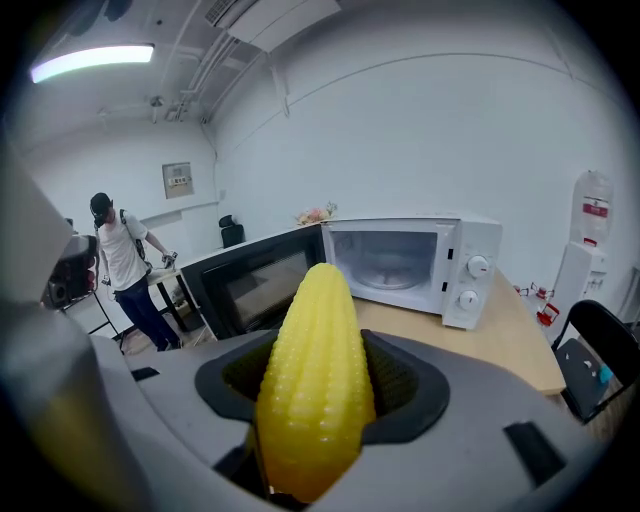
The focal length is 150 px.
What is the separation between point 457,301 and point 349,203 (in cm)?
104.6

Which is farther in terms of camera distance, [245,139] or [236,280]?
[245,139]

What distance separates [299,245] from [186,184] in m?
2.733

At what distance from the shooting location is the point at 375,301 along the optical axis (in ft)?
1.424

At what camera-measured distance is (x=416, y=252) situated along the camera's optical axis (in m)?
0.540

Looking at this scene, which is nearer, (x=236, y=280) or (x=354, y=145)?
(x=236, y=280)

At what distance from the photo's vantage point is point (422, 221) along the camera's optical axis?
0.893 ft

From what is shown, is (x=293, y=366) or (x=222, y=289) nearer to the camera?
(x=293, y=366)

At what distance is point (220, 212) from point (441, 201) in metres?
3.030

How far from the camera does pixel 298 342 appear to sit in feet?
0.259

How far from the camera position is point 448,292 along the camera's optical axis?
26.7 centimetres

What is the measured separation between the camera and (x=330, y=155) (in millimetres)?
1098

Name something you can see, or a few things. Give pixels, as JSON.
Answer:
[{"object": "corn", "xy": [315, 385]}, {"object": "glass turntable", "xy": [392, 277]}]

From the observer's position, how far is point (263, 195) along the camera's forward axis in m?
1.666

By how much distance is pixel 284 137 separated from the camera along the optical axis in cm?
126.0

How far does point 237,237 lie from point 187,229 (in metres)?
0.852

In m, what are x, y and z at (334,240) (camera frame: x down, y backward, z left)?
(-0.047, -0.463, -0.044)

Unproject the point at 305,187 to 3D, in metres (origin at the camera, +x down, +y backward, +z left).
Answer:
(-0.631, -1.323, 0.138)
